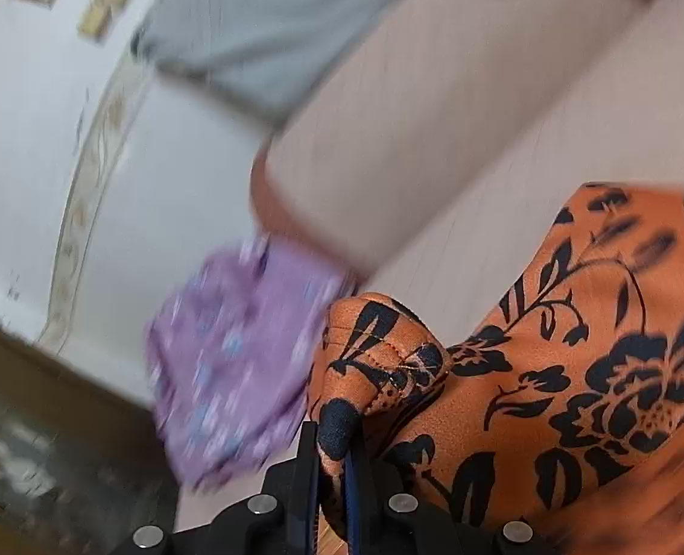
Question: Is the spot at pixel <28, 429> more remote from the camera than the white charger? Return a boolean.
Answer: not in this picture

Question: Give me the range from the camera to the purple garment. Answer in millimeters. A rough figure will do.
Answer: 501

